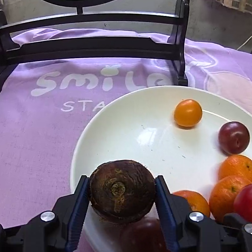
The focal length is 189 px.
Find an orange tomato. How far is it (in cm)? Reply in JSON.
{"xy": [187, 113], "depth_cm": 22.2}
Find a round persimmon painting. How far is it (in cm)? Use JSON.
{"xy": [87, 46], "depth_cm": 30.8}
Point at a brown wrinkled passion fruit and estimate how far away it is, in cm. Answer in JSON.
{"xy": [122, 190], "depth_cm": 10.3}
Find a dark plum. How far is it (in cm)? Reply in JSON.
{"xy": [233, 138], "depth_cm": 19.0}
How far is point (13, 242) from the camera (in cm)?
6.3
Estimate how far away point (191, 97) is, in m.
0.249
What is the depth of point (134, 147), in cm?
21.6
